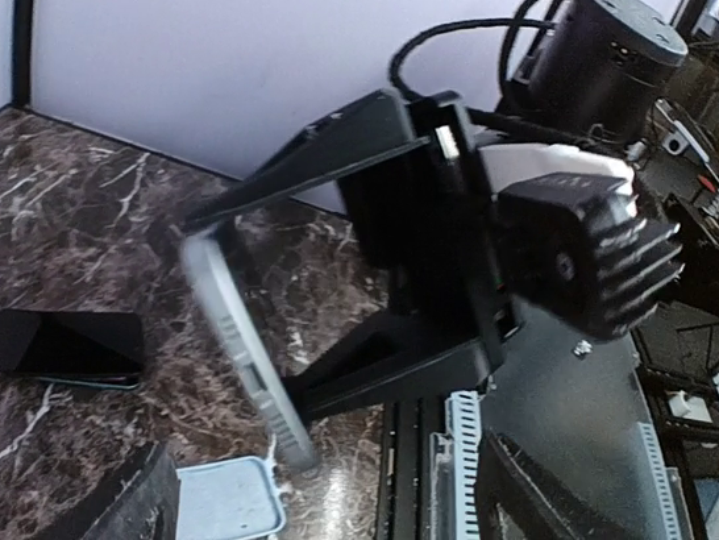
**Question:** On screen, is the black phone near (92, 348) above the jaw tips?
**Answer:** yes

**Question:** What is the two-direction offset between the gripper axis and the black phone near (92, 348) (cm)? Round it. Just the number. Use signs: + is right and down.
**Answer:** (-22, 17)

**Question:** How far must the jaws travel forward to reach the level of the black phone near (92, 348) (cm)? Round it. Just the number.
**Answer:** 24

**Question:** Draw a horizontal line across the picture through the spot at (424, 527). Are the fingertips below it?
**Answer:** no

